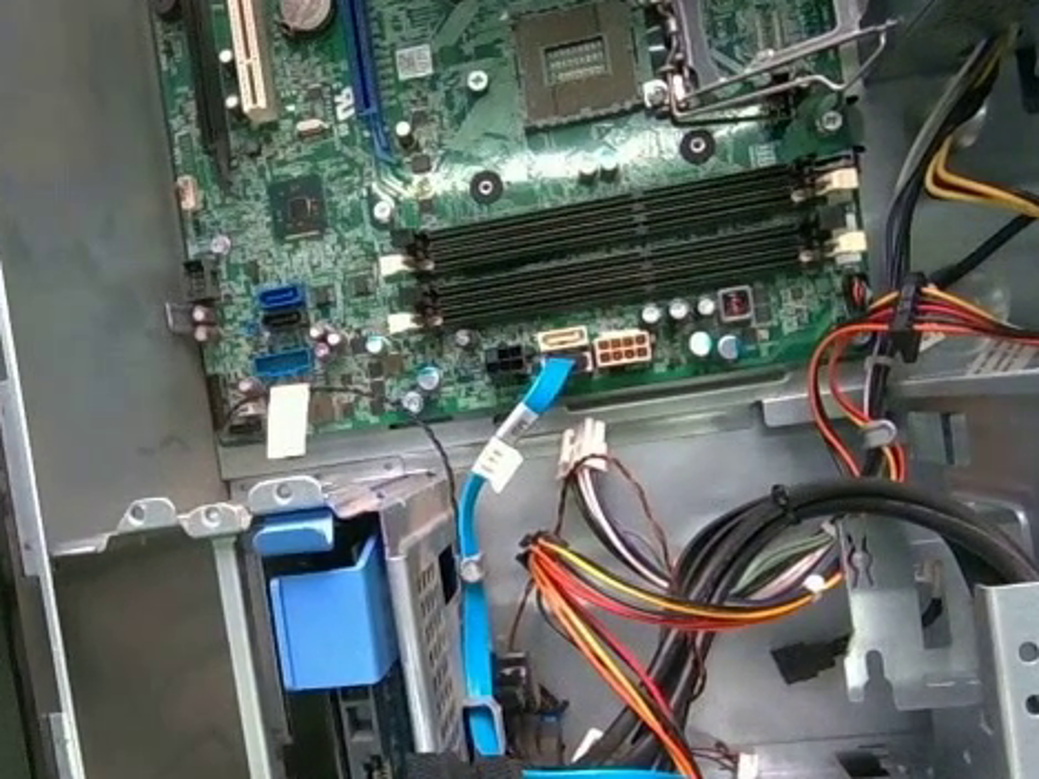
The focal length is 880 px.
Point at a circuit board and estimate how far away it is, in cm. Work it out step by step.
Position in the image: (444, 102)
Opposite edges: (177, 178), (846, 124)
Size in the image = sqrt((846 - 177)^2 + (178 - 124)^2) = 671 px
Real size ≈ 24.3 cm
Distance from the camera = focal length * real size / size in the image = 880 * 24.3 / 671 = 31.9 cm
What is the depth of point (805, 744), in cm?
32.6
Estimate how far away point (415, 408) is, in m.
0.33
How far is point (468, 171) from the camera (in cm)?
32.4
